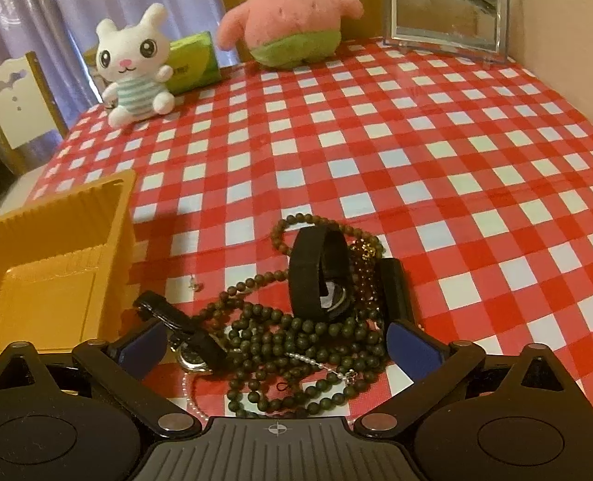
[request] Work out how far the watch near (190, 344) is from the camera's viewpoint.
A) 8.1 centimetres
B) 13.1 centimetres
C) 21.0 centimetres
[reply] C)
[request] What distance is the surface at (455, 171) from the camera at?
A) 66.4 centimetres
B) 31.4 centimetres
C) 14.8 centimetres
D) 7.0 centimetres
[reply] B)
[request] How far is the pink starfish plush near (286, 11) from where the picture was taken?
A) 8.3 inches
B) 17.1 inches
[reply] B)
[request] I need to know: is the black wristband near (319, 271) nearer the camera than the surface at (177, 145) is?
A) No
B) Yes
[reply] B)
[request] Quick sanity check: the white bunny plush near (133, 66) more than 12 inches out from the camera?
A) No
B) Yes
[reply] B)
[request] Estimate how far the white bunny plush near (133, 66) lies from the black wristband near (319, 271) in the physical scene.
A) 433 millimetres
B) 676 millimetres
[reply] A)
